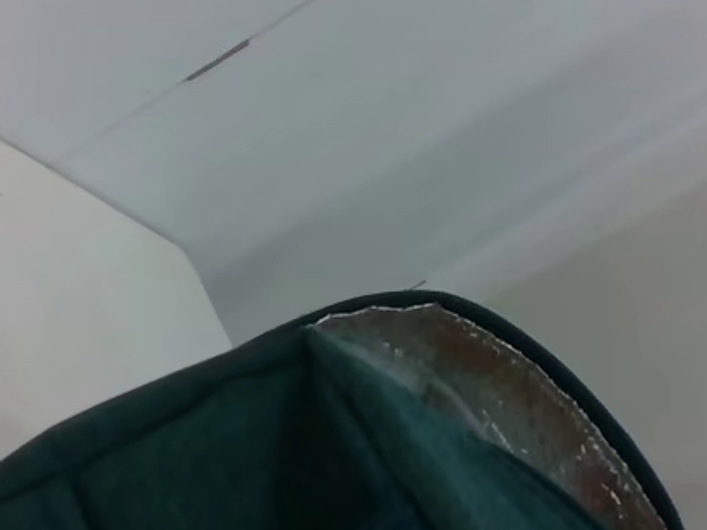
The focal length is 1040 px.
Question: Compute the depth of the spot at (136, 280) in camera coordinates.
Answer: 68.6cm

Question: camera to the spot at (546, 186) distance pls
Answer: 115.6cm

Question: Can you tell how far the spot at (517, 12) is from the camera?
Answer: 74.0cm

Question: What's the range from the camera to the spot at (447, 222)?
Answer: 110.6cm

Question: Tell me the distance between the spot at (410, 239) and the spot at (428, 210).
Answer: 7.0cm

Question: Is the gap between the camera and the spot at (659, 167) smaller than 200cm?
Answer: yes

